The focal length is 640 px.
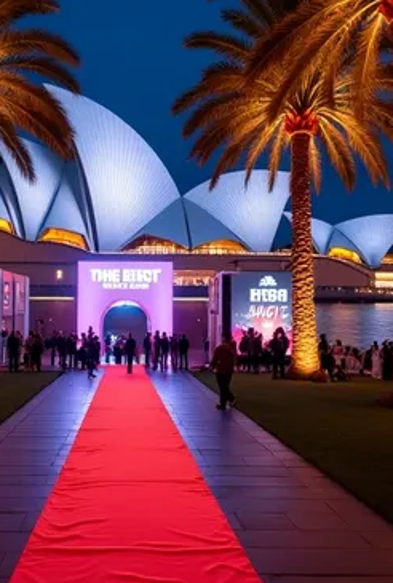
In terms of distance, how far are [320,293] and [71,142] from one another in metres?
58.2

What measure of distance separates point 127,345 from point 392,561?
17.3 meters

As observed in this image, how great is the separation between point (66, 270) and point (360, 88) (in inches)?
1601

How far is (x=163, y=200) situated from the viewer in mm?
57355

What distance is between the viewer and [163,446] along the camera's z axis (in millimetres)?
8143

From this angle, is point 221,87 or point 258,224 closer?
point 221,87

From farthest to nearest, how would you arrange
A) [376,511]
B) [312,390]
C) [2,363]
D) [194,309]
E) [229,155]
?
[194,309] → [2,363] → [229,155] → [312,390] → [376,511]

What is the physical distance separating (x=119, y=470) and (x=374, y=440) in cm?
360

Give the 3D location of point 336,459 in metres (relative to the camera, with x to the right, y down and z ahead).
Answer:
(1.56, 1.90, 7.38)

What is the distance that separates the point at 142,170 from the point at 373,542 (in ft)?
168

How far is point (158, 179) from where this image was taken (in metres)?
56.1

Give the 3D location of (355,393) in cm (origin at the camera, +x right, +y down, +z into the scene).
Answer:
(347, 226, 1451)

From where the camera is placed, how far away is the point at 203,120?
55.8 ft

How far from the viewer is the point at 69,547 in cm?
436

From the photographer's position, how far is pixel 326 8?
459 inches

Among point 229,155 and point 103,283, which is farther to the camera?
point 103,283

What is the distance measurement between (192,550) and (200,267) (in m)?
54.2

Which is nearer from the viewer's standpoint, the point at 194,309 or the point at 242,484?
the point at 242,484

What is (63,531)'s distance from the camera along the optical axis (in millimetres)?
4697

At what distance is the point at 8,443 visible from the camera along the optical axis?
822 centimetres

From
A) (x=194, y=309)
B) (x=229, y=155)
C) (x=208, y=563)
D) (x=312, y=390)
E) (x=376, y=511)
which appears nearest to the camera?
(x=208, y=563)

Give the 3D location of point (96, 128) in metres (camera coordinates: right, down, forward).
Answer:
(-7.80, -12.61, 49.03)

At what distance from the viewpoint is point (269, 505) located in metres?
5.62
